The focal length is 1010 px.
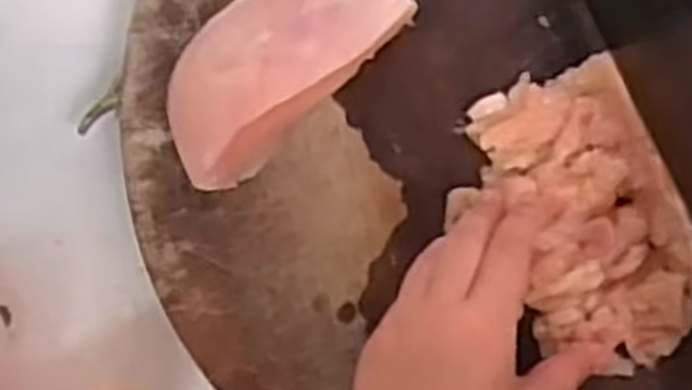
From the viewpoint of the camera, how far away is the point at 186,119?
0.450 m

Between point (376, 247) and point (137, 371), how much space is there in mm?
133

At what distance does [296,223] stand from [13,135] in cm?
16.0

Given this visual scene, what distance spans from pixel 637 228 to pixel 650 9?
0.327ft

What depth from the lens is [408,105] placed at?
471 mm

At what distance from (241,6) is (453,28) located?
10.0 cm

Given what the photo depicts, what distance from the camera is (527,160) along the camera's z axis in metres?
0.457

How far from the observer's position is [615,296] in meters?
0.443

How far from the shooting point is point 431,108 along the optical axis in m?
0.470

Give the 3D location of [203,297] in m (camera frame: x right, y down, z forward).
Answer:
(-0.065, 0.046, 0.462)

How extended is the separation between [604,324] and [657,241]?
1.79 inches

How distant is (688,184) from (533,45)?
0.095 metres

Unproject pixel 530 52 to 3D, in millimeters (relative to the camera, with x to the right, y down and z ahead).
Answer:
(86, -67, 472)

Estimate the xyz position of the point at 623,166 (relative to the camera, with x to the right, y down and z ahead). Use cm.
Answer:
(12.1, -1.3, 44.7)

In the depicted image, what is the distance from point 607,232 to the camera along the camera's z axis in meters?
0.447

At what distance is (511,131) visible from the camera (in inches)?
18.02

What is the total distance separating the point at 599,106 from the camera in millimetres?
455

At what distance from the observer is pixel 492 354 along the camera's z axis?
385mm
